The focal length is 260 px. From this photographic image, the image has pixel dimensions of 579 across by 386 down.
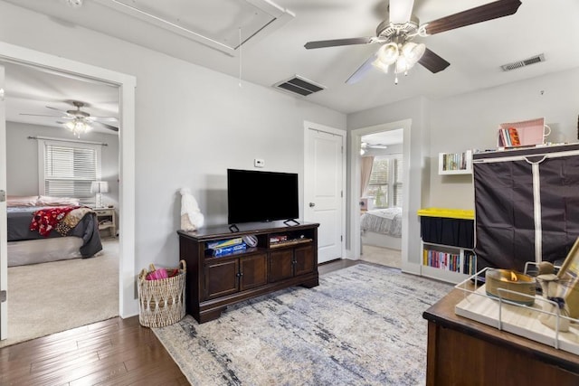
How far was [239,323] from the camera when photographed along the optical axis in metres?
2.32

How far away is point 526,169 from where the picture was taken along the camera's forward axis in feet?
3.46

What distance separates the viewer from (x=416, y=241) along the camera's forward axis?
3.72 m

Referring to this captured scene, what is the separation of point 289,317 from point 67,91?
4.20 m

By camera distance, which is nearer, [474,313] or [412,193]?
[474,313]

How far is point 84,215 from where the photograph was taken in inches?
173

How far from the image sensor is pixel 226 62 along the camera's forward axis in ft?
9.06

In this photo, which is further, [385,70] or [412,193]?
[412,193]

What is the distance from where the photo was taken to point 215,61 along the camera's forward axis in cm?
273

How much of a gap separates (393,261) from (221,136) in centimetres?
330

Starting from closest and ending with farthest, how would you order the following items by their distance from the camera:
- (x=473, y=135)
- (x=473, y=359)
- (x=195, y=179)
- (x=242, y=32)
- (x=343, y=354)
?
1. (x=473, y=359)
2. (x=343, y=354)
3. (x=242, y=32)
4. (x=195, y=179)
5. (x=473, y=135)

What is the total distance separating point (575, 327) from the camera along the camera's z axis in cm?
63

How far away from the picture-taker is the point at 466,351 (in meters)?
0.72

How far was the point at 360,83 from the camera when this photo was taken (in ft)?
10.8

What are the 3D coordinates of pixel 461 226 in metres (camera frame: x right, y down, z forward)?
(2.07, 0.40, 3.18)

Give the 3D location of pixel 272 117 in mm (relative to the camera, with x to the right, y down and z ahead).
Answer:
(-224, -1003, 3539)

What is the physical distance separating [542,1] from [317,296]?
10.0 ft

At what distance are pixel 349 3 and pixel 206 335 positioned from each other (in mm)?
2725

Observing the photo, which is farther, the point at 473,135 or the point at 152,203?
the point at 473,135

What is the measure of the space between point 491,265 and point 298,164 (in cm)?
288

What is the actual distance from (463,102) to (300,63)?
7.74 feet

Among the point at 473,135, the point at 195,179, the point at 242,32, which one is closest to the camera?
the point at 242,32

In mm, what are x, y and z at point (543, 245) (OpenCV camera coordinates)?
(983, 203, 1026)
